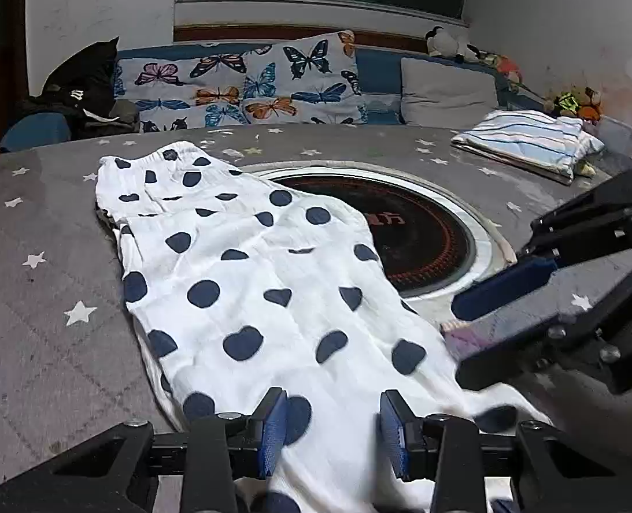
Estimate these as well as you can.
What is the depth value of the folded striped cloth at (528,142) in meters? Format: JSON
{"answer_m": 0.605}
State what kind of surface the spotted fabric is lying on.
It is lying on a grey quilted covering patterned with pale stars.
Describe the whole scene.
A white cloth item with dark spots lies spread out in front of dark robotic grippers, partly beside a round black panel with a pale rim. Behind it are patterned cushions, a plain grey cushion, a folded striped cloth and some soft toys. A dark bag or piece of clothing sits at the back left.
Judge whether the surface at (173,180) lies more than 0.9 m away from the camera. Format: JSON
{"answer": false}
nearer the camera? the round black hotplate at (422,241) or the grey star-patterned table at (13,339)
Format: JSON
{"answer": "grey star-patterned table"}
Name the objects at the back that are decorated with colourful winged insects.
Butterfly-print cushions
